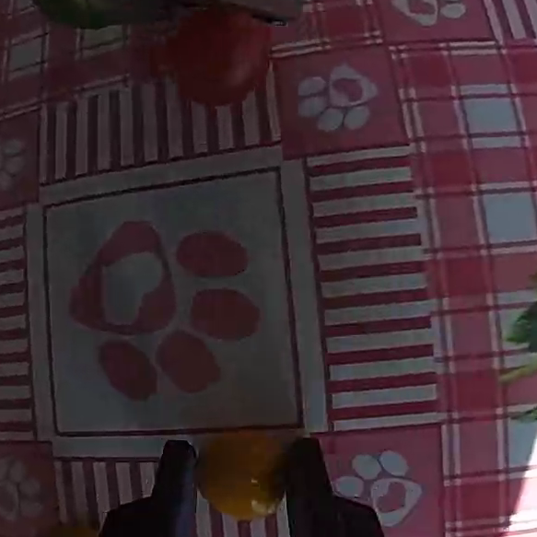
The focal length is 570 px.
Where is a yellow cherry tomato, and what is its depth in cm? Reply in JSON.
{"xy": [241, 479], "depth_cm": 11.5}
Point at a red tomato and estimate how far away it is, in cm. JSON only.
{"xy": [218, 55], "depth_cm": 12.3}
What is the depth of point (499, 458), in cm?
11.6
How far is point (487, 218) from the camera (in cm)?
12.0
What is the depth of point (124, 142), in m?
0.142
